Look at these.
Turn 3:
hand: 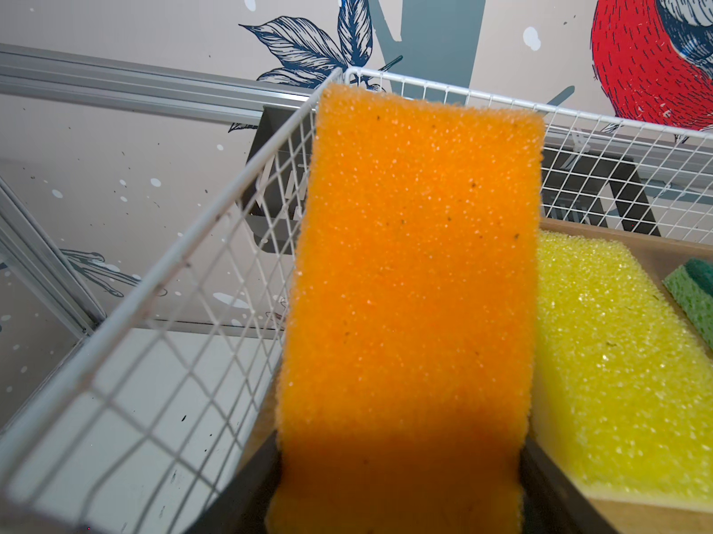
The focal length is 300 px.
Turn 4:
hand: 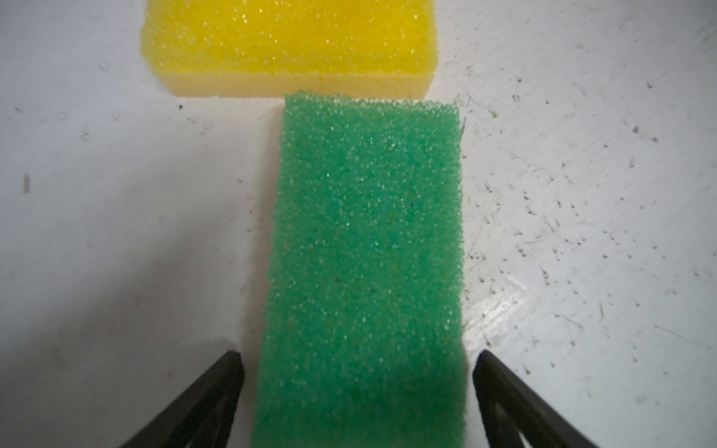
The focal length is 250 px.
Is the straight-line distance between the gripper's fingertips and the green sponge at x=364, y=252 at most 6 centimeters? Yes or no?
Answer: yes
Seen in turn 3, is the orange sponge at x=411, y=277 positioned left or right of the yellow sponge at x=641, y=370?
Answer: left
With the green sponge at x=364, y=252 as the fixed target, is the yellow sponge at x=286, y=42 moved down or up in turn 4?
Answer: down
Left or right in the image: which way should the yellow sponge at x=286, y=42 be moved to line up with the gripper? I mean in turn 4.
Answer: right
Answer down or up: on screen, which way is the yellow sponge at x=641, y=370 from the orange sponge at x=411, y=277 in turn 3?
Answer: down
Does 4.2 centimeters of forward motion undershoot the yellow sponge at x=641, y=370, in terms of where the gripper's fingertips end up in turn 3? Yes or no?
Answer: no
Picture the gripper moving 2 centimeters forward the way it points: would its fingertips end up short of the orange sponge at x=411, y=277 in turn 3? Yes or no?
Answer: no
